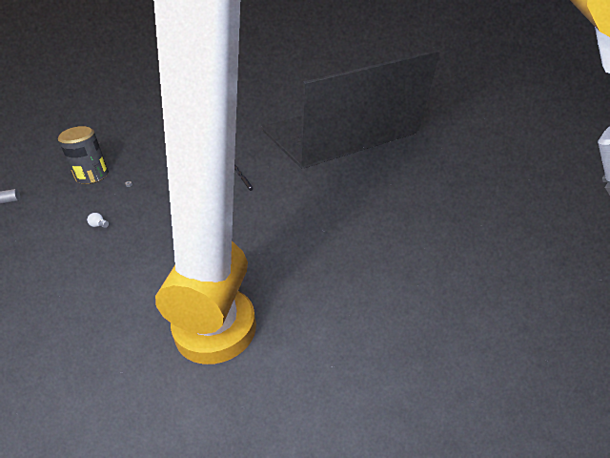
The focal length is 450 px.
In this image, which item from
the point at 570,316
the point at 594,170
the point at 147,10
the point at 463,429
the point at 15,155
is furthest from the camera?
the point at 147,10

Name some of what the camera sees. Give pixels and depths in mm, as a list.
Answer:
- can (83, 155): 972 mm

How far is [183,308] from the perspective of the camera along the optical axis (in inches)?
22.88

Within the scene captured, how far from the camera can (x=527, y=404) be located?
1.895ft

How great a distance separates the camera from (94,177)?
1011mm

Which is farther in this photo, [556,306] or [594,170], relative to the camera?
[594,170]

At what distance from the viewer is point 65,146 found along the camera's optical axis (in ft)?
3.137

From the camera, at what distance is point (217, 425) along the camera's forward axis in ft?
1.872

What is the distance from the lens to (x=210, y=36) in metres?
0.372

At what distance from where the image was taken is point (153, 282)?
77.0cm

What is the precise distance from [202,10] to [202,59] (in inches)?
1.56

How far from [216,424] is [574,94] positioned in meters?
1.311

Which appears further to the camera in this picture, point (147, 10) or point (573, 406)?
point (147, 10)

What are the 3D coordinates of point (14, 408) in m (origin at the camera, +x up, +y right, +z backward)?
(-0.239, -0.385, -0.598)

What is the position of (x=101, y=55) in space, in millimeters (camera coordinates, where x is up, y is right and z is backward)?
(661, -778, -1720)

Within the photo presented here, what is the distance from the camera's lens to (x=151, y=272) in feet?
2.591

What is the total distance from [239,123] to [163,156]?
236 mm

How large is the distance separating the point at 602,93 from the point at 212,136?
1322 mm
